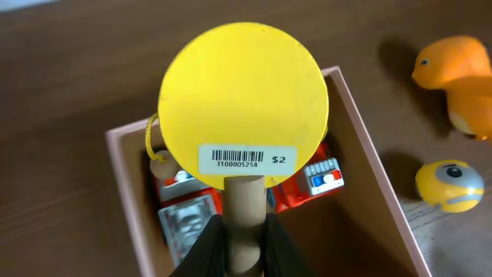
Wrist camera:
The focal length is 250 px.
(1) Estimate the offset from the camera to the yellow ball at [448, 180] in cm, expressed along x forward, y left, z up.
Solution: (25.6, -20.9, -4.3)
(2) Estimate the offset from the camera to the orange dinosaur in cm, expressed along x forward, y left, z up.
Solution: (28.8, -23.9, 8.1)
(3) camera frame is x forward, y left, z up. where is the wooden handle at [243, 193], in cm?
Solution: (7.6, 0.1, -1.6)
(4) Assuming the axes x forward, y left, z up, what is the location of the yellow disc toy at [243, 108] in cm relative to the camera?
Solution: (7.1, 0.1, 0.9)
